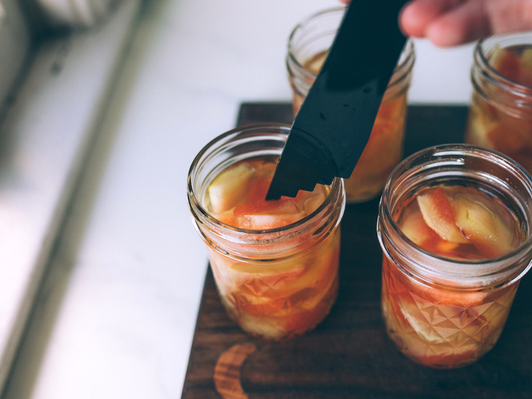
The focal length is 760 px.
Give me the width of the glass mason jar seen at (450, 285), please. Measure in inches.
Approximately 2.6 inches
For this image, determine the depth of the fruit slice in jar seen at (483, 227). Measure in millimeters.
Approximately 333 millimeters
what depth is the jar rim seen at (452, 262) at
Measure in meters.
Approximately 0.303 meters
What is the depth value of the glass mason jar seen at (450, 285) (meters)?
Approximately 0.316 meters
